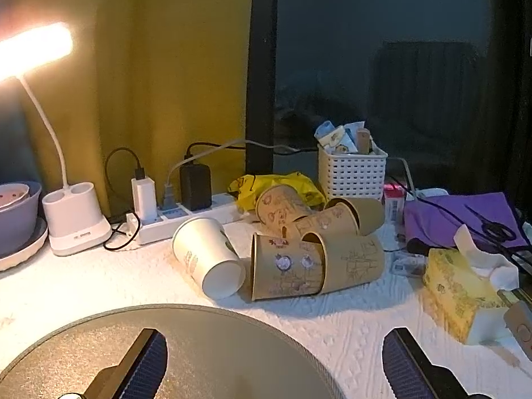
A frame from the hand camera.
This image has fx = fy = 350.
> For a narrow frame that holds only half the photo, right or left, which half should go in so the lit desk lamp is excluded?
right
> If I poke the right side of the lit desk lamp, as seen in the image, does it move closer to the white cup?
no
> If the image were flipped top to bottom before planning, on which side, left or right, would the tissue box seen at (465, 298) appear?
right
